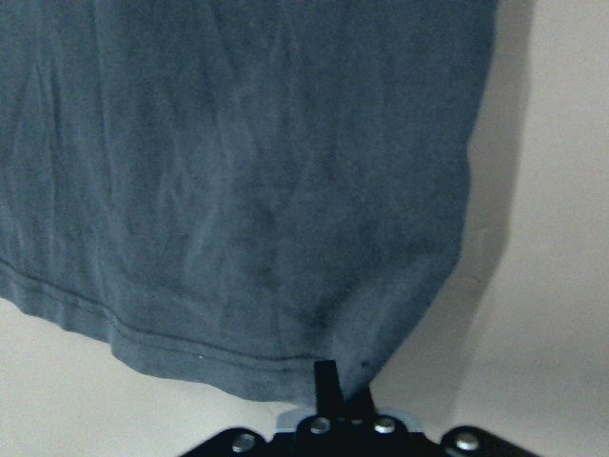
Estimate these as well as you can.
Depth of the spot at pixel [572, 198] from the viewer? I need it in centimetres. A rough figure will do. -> 13
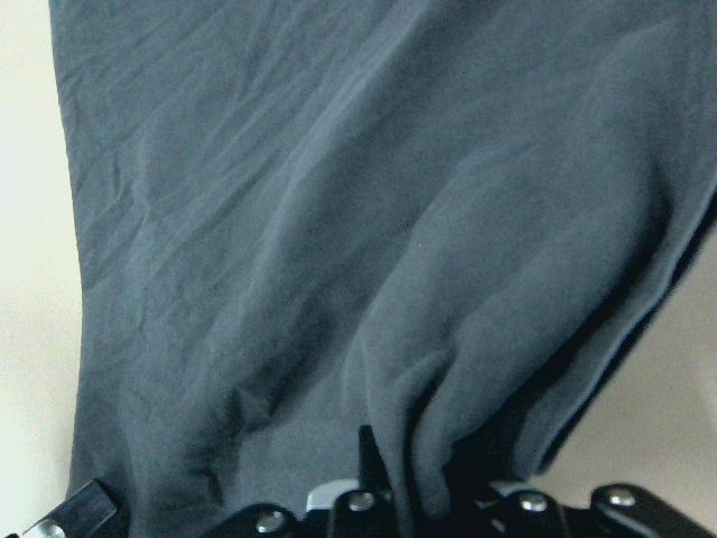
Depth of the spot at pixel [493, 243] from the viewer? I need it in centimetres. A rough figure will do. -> 19
